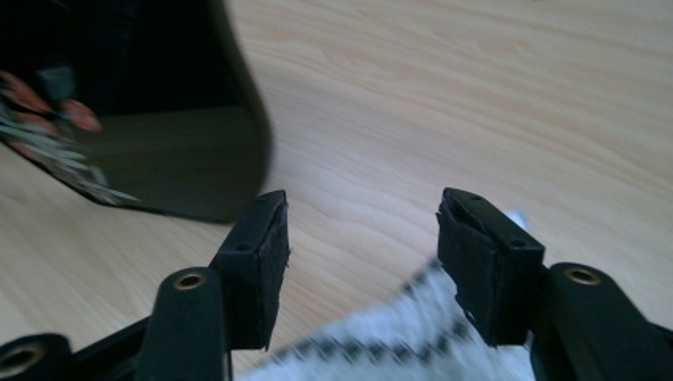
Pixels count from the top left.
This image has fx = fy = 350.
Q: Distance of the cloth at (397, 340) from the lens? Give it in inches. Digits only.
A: 6.0
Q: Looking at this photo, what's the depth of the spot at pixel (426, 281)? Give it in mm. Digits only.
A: 164
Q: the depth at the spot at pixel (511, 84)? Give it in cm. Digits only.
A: 24.5
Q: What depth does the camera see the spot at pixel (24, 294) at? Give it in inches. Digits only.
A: 8.2
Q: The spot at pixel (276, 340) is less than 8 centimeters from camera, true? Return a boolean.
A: false
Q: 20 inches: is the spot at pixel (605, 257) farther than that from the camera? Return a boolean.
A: false
